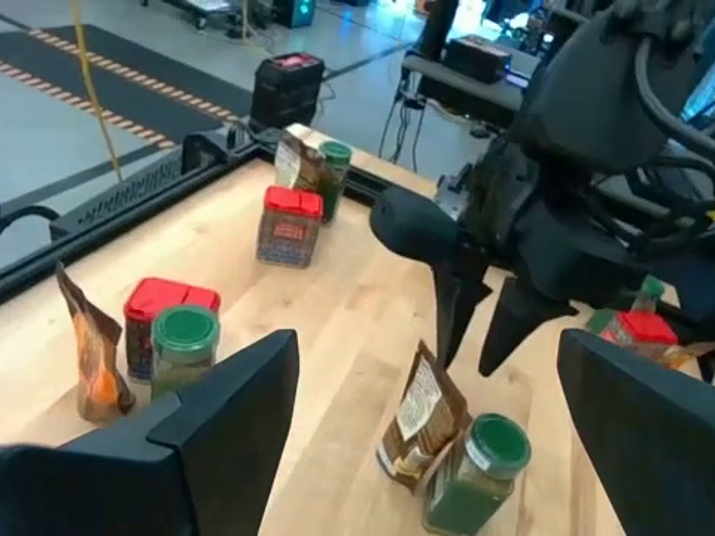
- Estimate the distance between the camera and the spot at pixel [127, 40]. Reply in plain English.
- The spot at pixel [127, 40] appears at a camera distance of 353.9 cm.
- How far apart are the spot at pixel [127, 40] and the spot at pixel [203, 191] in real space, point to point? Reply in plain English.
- Between the spot at pixel [127, 40] and the spot at pixel [203, 191], the distance is 356.2 cm.
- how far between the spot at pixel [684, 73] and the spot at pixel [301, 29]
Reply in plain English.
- Taking depth into account, the spot at pixel [684, 73] and the spot at pixel [301, 29] are 554.0 cm apart.
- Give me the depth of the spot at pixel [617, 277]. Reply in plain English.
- The spot at pixel [617, 277] has a depth from the camera of 24.6 cm.
